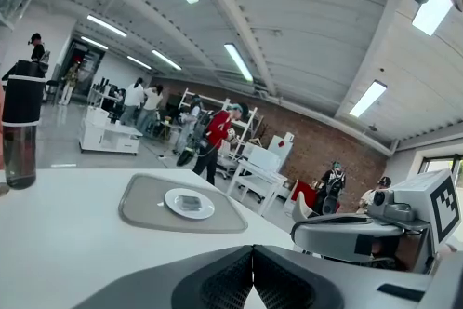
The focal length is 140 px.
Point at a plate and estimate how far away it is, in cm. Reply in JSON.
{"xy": [171, 204], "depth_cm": 35.6}
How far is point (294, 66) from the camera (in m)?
2.440
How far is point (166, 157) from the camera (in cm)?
283.7
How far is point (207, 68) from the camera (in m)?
3.655
